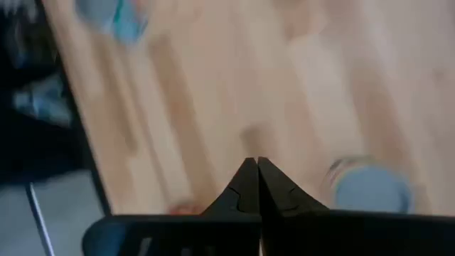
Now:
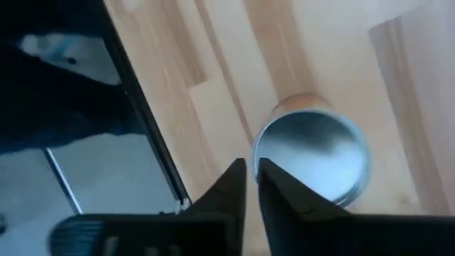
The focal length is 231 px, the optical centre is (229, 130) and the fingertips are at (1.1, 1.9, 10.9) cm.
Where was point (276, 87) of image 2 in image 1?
[187, 173]
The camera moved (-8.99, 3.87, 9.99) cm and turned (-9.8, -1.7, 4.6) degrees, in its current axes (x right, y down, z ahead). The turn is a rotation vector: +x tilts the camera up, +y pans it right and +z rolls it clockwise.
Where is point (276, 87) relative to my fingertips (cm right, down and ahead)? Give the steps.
Same point in image 1: (187, 173)
Lens distortion: small
With the camera's turn undone = (187, 173) rotated by (9.8, 1.7, -4.6) degrees = (197, 136)
Parallax in x = 197 - 276 = -79 px
Pixels from centre = 197 - 229 = -32 px
Depth = (focal length * move right - pixels from centre * move ahead) / parallax = (231 * (-8.99) - (-32) * 9.99) / (-79) = (-2076.69 - (-319.68)) / (-79) = -1757.01 / (-79) = 22.2 cm
Right of the camera = (x - centre x) * depth / focal length = (276 - 229) * 22.2 / 231 = 4.5 cm
Down from the camera = (y - centre y) * depth / focal length = (87 - 130) * 22.2 / 231 = -4.1 cm
From the fingertips = (right, down, depth) - fingertips = (4.5, -4.1, 22.2) - (1.1, 1.9, 10.9) = (3.4, -6.0, 11.3) cm
Between the fingers? no
